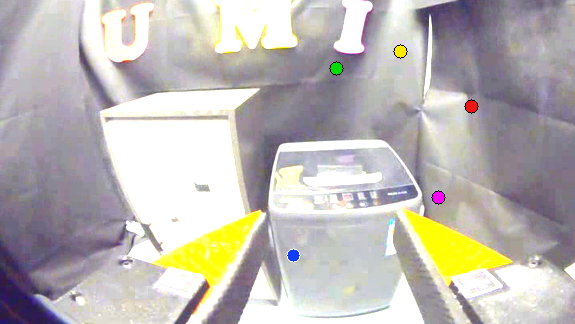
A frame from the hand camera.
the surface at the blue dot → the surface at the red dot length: 86.6 centimeters
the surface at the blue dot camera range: 64.3 centimeters
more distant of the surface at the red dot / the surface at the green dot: the surface at the green dot
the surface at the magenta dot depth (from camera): 103.5 centimeters
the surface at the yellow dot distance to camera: 99.6 centimeters
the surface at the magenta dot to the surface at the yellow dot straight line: 79.6 centimeters
